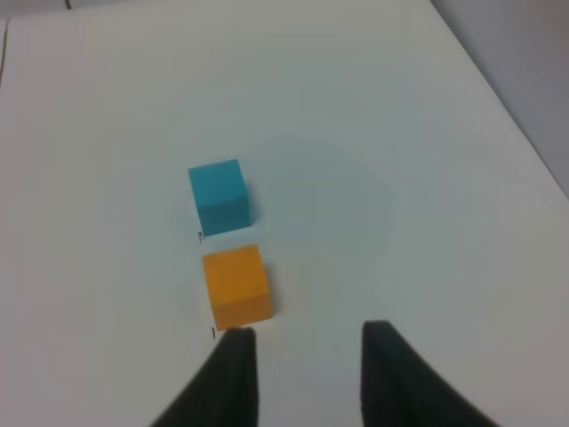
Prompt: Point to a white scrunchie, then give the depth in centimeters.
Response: The camera can't see the white scrunchie from here.

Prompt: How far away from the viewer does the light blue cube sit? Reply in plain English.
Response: Looks like 41.8 centimetres.

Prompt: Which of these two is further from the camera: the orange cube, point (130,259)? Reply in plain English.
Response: The more distant is point (130,259).

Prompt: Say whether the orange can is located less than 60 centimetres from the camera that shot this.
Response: I can't spot any orange can.

